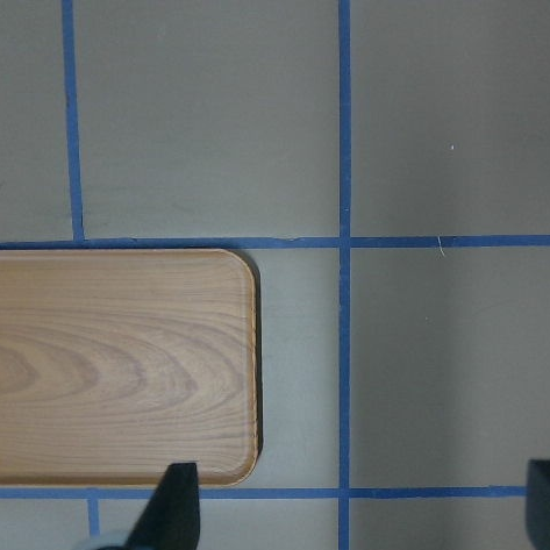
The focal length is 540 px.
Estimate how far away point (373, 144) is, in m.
0.481
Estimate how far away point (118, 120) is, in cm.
48.0
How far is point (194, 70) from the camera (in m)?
0.475
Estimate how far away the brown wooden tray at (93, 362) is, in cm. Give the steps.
Actual span ≈ 22.3 cm
Edges: (101, 251), (101, 485)
Span in the image = 485 - 251 = 234 px
Distance from the camera = focal length × actual span / span in the image = 540 × 22.3 / 234 = 51.5 cm
